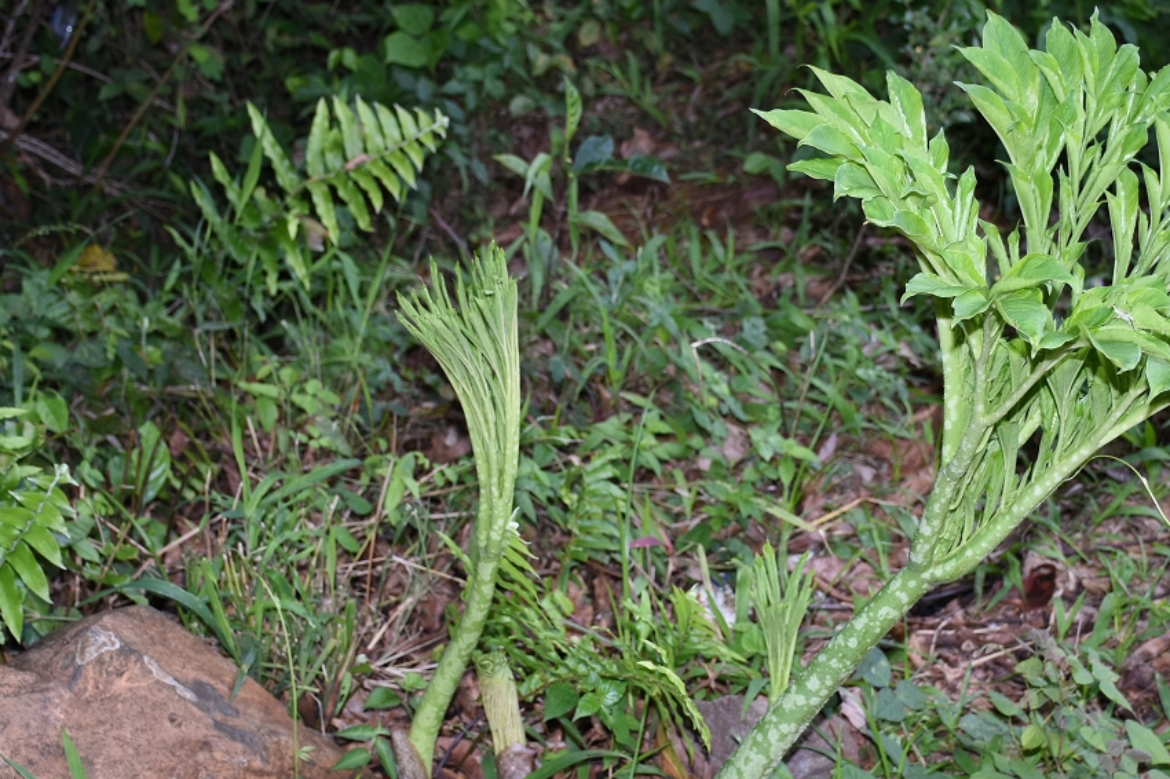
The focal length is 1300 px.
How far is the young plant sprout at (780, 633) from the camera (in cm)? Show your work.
Endpoints: (754, 555), (786, 689)
Real span: about 23.1 cm
Span in pixels = sqrt((786 - 754)^2 + (689 - 555)^2) = 138 px
Depth = focal length * real span / span in pixels = 1300 * 23.1 / 138 = 217.6 cm
